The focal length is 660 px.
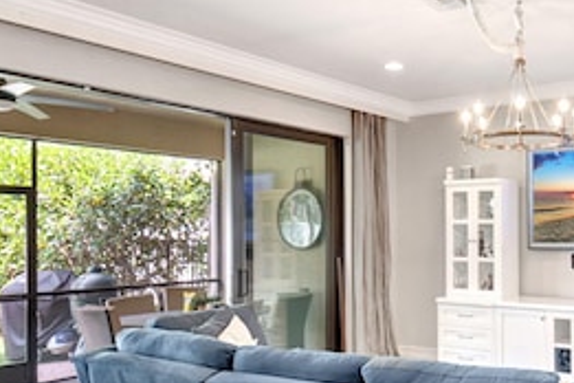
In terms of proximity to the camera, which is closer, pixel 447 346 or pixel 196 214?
pixel 447 346

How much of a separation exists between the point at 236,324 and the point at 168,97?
1.82m

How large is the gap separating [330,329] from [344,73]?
2333 mm

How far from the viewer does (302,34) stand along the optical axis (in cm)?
446

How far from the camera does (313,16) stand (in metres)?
4.09

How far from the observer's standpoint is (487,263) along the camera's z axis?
219 inches

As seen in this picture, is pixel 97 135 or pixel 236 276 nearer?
pixel 236 276

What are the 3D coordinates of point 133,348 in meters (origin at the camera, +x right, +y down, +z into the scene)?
(-0.71, 0.76, 3.32)

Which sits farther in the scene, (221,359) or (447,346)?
(447,346)

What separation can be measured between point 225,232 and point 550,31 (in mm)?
2930

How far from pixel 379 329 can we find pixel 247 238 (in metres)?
1.68

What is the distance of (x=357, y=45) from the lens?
4615mm

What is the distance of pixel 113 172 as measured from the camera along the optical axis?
7375 mm

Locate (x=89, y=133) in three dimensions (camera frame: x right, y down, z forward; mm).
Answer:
(-1698, -491, 6539)

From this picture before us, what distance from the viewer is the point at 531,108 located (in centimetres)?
555

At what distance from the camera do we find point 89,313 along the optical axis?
6.08m

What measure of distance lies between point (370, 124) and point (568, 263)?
7.55 ft

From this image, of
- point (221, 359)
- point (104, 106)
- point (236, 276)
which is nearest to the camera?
point (221, 359)

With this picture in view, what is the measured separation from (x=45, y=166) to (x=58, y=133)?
0.60 m

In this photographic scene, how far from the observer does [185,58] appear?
15.8 feet

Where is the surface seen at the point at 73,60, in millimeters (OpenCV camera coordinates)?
(-1225, -766, 4446)

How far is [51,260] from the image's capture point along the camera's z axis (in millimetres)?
6853

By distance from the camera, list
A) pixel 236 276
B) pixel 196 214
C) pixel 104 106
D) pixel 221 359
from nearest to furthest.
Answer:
pixel 221 359
pixel 236 276
pixel 104 106
pixel 196 214
